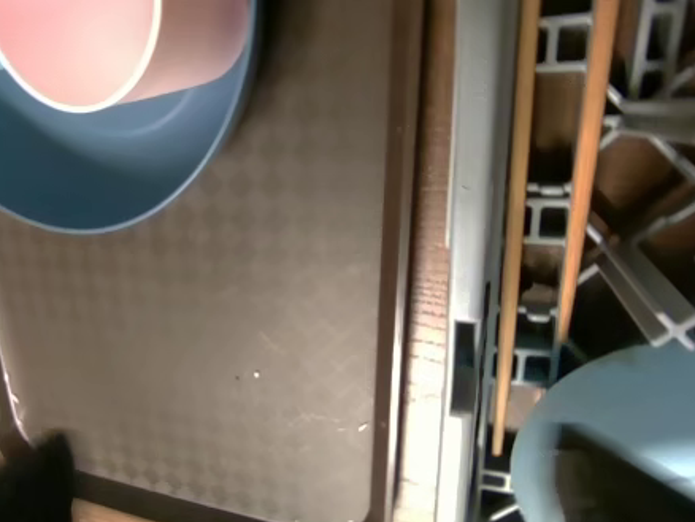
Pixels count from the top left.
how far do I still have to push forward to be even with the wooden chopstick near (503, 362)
13cm
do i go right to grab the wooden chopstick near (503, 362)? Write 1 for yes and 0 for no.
1
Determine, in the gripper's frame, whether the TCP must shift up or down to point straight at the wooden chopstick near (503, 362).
down
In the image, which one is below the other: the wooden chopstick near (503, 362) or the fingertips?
the fingertips
